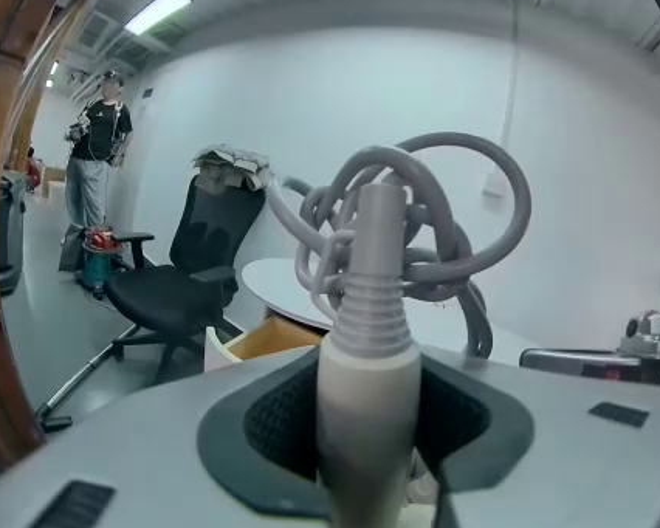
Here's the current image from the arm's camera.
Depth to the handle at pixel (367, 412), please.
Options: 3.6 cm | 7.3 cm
7.3 cm

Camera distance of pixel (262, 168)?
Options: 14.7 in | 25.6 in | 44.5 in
44.5 in

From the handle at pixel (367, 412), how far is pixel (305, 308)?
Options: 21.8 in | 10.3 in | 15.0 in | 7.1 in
21.8 in

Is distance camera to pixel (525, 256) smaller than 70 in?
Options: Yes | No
Yes

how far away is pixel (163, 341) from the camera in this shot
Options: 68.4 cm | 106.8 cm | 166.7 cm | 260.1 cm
106.8 cm

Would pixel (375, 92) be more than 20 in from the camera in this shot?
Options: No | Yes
Yes

